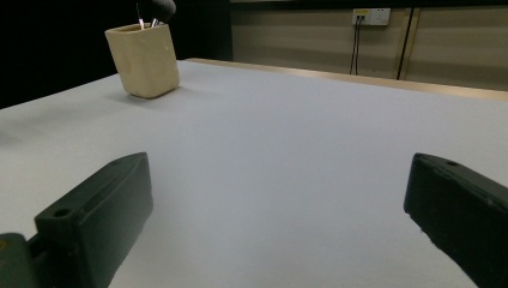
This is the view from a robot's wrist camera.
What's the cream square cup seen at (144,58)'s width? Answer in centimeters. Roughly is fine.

10 centimeters

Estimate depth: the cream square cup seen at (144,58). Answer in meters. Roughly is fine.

0.41 meters

